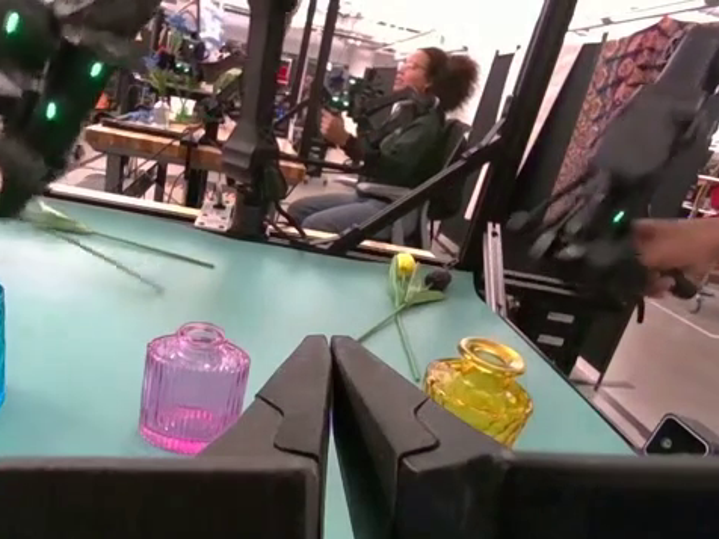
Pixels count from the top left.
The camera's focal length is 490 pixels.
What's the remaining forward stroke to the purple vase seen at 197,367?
179 millimetres.
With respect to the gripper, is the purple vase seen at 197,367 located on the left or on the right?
Left.
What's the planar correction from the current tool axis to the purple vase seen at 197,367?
Left 70 millimetres, down 108 millimetres.
